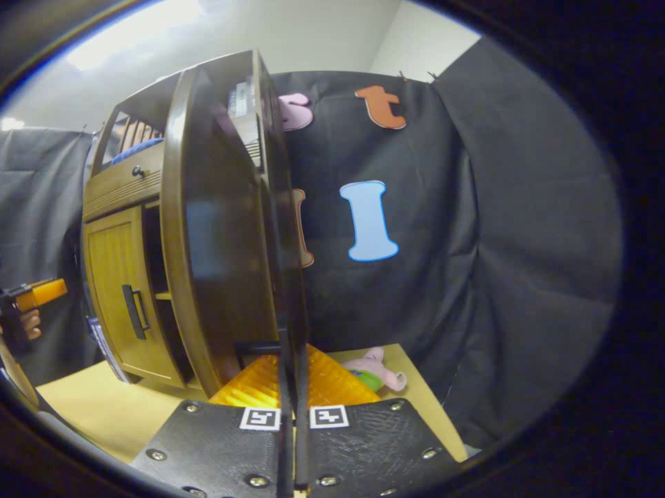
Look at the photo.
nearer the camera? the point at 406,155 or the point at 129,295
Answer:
point at 129,295
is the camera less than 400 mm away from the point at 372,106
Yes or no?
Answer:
No.
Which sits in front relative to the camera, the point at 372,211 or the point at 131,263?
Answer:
point at 131,263
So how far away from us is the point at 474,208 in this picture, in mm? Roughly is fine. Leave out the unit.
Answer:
740
